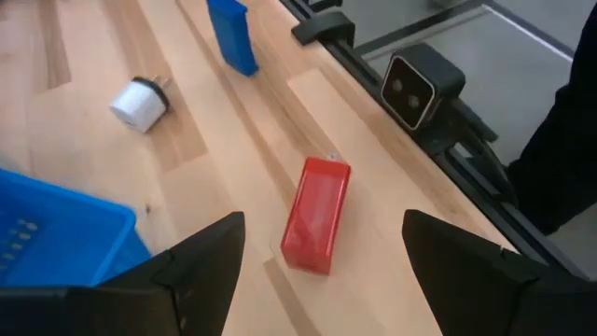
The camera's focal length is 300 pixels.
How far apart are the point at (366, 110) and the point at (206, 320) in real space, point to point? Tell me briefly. approx 21.4 centimeters
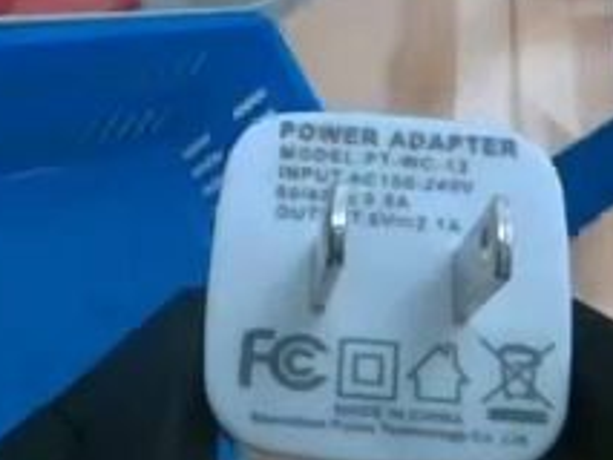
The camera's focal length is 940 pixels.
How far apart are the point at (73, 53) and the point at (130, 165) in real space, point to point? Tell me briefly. approx 6.6 centimeters
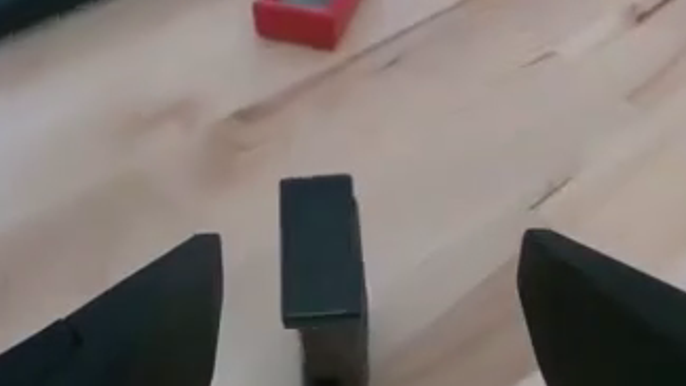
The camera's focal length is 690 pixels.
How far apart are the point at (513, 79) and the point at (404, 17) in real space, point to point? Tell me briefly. approx 5.5 centimeters
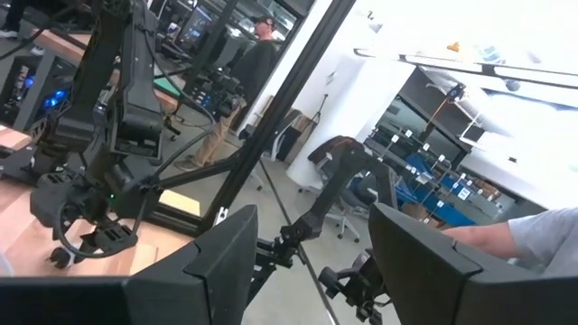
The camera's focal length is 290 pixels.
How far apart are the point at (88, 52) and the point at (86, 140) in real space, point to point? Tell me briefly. approx 17.1 centimeters
